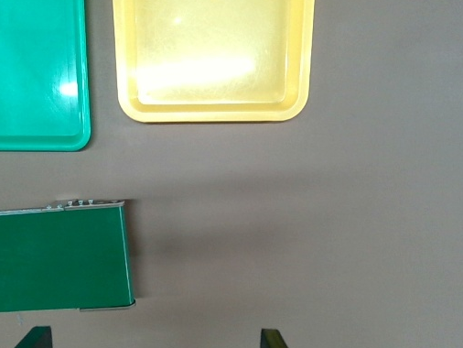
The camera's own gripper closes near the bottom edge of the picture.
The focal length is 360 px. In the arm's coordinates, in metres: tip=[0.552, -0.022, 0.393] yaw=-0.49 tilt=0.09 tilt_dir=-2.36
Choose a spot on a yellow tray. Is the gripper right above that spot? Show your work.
Yellow tray: pixel (206, 53)
Going straight down, the gripper lands at: (180, 195)
Gap right in the image ~ 0.040 m
Gap up in the image ~ 0.208 m
Image right, in the arm's axes = (cos(yaw), sin(yaw)) = (cos(-0.49), sin(-0.49)) = (0.882, -0.471)
Image up, in the arm's axes = (-sin(yaw), cos(yaw)) = (0.471, 0.882)
Move = gap right * image right + gap up * image up = 0.040 * (0.882, -0.471) + 0.208 * (0.471, 0.882) = (0.133, 0.165) m
New position = tip + move = (0.552, -0.022) + (0.133, 0.165) = (0.685, 0.143) m
Distance to move = sqrt(0.133**2 + 0.165**2) = 0.212 m
Lined up (within 0.02 m)? 0.212 >= 0.02, so no
